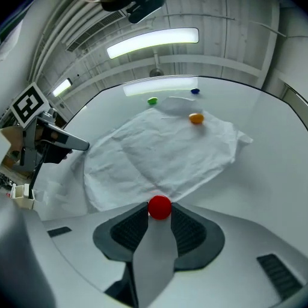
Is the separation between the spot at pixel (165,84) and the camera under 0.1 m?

No.

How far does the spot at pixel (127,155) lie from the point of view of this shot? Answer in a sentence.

The spot at pixel (127,155) sits about 0.158 m away.

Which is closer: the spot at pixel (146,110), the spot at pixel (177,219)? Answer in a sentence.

That's the spot at pixel (177,219).

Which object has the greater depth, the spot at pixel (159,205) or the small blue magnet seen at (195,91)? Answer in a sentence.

That's the small blue magnet seen at (195,91).

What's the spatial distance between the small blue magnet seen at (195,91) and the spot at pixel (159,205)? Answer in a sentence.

It's about 0.307 m.

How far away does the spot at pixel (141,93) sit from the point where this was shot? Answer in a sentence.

Its depth is about 0.307 m.

